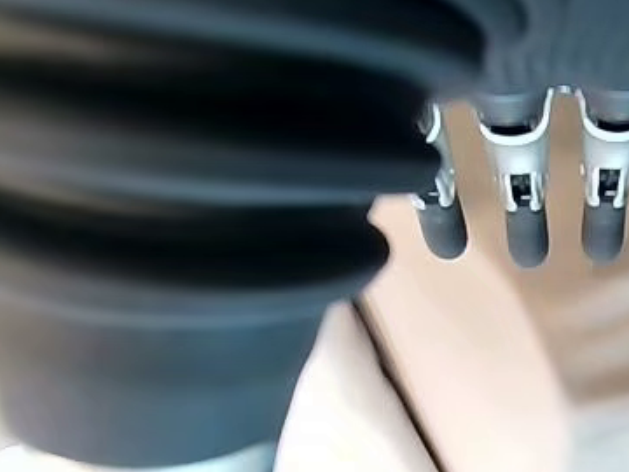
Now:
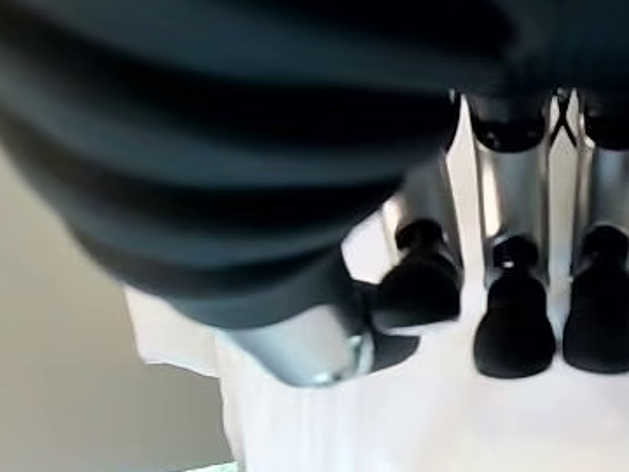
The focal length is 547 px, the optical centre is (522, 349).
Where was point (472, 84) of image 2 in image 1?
on the gripper
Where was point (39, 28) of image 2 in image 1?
on the gripper
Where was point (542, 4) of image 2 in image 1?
on the gripper
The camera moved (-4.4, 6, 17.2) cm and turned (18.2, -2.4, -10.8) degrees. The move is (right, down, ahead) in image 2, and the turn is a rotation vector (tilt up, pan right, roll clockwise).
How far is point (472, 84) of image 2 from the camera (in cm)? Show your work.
Same point in image 1: it moves with the camera, so can't triangulate
Estimated depth ≈ 6.4 cm
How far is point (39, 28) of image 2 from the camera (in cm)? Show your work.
Same point in image 1: it moves with the camera, so can't triangulate
Estimated depth ≈ 4.4 cm
